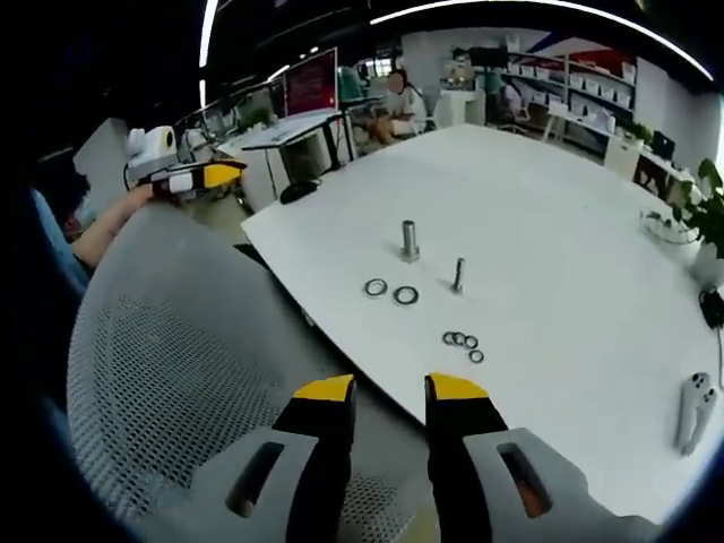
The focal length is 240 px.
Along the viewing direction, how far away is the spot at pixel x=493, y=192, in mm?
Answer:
Around 511 millimetres
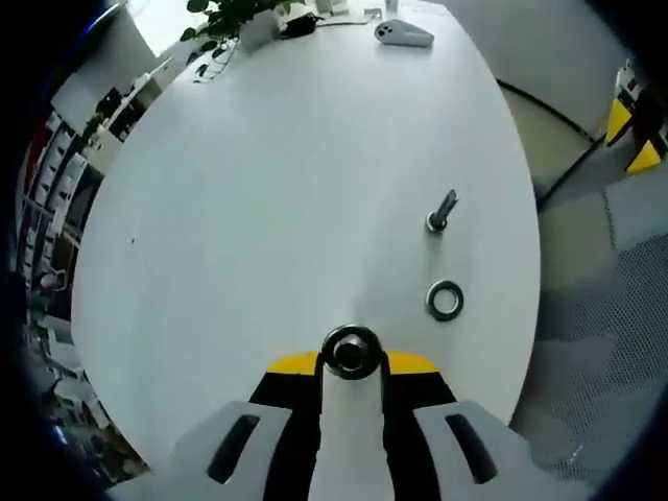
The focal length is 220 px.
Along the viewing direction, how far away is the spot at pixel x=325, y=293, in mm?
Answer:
Around 195 millimetres
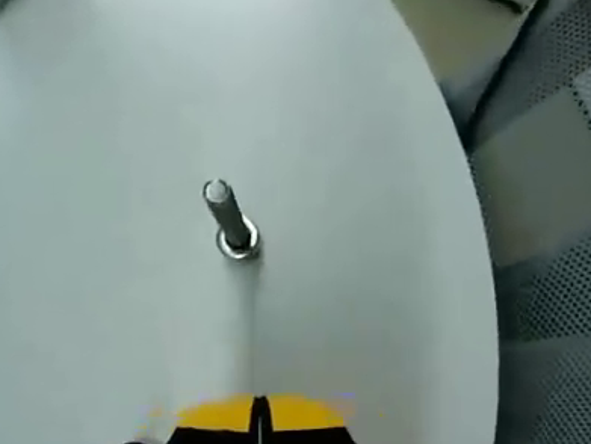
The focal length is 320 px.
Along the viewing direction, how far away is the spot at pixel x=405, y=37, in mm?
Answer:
Around 224 millimetres
